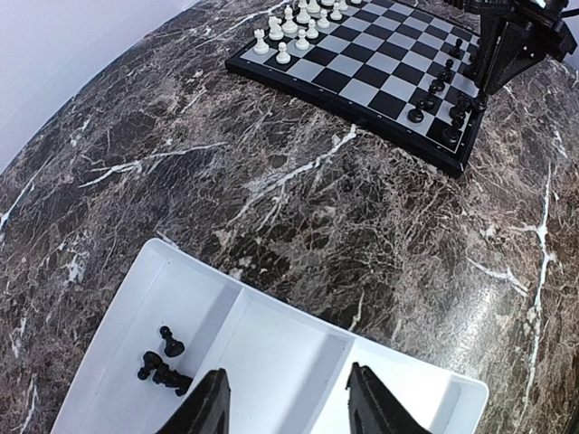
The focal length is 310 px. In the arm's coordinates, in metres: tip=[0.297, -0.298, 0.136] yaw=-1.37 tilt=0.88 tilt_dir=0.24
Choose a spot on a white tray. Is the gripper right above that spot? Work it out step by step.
White tray: pixel (288, 361)
Spot straight below the gripper: (296, 371)
Gap right in the image ≈ -0.007 m
Gap up in the image ≈ 0.007 m
Image right, in the arm's axes = (cos(yaw), sin(yaw)) = (cos(-1.37), sin(-1.37)) = (0.199, -0.980)
Image up, in the arm's axes = (-sin(yaw), cos(yaw)) = (0.980, 0.199)
Move = gap right × image right + gap up × image up = -0.007 × (0.199, -0.980) + 0.007 × (0.980, 0.199) = (0.005, 0.008) m
Target = tip + move = (0.297, -0.298) + (0.005, 0.008) = (0.302, -0.290) m
Distance to move = √(0.005² + 0.008²) = 0.009 m
Lined up (within 0.02 m)? 0.009 < 0.02, so yes
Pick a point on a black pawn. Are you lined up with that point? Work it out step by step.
Black pawn: pixel (174, 348)
Spot straight below the gripper: (296, 371)
Gap right in the image ≈ -0.089 m
Gap up in the image ≈ 0.014 m
Image right, in the arm's axes = (cos(yaw), sin(yaw)) = (cos(-1.37), sin(-1.37)) = (0.199, -0.980)
Image up, in the arm's axes = (-sin(yaw), cos(yaw)) = (0.980, 0.199)
Move = gap right × image right + gap up × image up = -0.089 × (0.199, -0.980) + 0.014 × (0.980, 0.199) = (-0.004, 0.090) m
Target = tip + move = (0.297, -0.298) + (-0.004, 0.090) = (0.293, -0.208) m
Distance to move = √((-0.004)² + 0.090²) = 0.090 m
Lined up (within 0.02 m)? 0.090 ≥ 0.02, so no
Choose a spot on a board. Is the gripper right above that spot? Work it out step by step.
Board: pixel (373, 63)
Spot straight below the gripper: (296, 371)
Gap right in the image ≈ 0.095 m
Gap up in the image ≈ 0.298 m
Image right, in the arm's axes = (cos(yaw), sin(yaw)) = (cos(-1.37), sin(-1.37)) = (0.199, -0.980)
Image up, in the arm's axes = (-sin(yaw), cos(yaw)) = (0.980, 0.199)
Move = gap right × image right + gap up × image up = 0.095 × (0.199, -0.980) + 0.298 × (0.980, 0.199) = (0.311, -0.034) m
Target = tip + move = (0.297, -0.298) + (0.311, -0.034) = (0.608, -0.332) m
Distance to move = √(0.311² + (-0.034)²) = 0.313 m
Lined up (within 0.02 m)? 0.313 ≥ 0.02, so no
